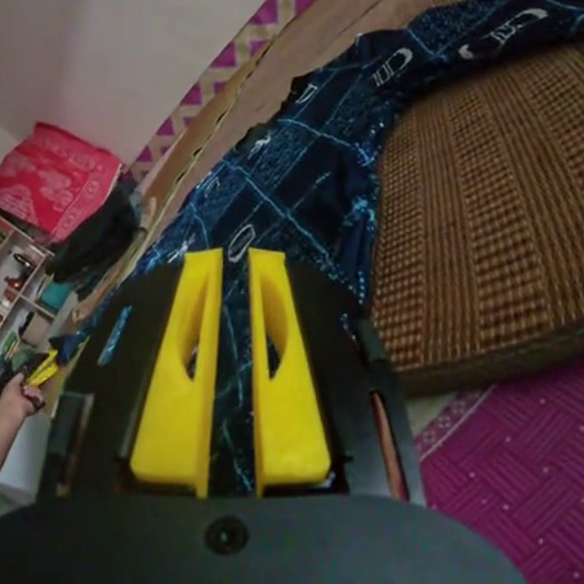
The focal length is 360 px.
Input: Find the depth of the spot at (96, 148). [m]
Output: 3.076 m
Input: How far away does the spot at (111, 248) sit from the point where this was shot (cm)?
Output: 105.6 cm
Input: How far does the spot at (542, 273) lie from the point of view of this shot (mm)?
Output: 180 mm
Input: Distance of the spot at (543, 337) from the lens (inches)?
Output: 6.4 in
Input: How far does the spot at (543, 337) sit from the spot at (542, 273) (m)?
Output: 0.038 m
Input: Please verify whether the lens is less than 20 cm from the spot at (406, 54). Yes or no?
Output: no
